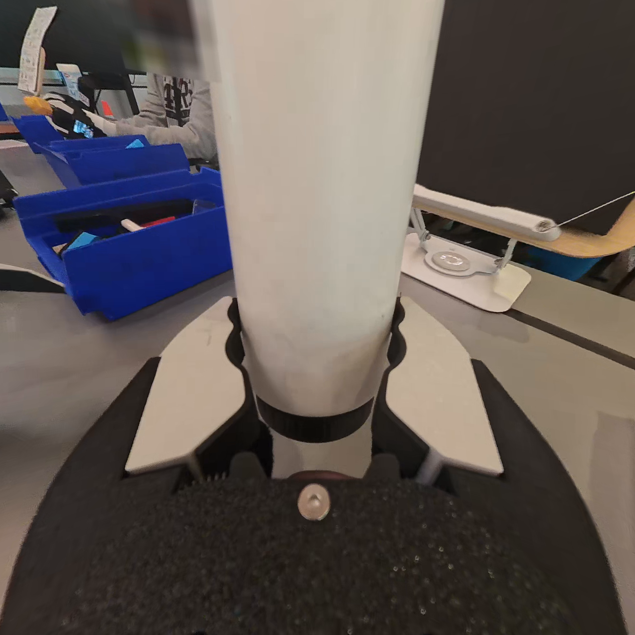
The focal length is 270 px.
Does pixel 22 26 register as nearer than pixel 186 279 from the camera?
No

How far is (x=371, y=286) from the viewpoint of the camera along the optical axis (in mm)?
94

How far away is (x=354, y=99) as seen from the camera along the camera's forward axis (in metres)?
0.07

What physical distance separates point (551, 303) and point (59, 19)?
403.6 centimetres

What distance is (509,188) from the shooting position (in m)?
0.29

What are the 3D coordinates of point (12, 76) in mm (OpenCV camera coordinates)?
(-3491, -2750, 3045)

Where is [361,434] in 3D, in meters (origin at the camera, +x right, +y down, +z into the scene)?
(0.039, 0.104, 0.237)

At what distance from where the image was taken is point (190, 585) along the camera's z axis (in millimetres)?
40

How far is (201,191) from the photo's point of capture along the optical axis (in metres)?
0.53

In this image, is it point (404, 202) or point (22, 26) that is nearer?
point (404, 202)

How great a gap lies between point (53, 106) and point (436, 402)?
137.9cm

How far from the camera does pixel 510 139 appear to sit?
293 mm

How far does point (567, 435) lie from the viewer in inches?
9.63

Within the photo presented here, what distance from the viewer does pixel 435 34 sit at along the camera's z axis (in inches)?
2.74

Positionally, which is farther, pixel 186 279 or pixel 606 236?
pixel 186 279

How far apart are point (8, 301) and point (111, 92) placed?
12.288 feet

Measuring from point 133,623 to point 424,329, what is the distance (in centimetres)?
10.0
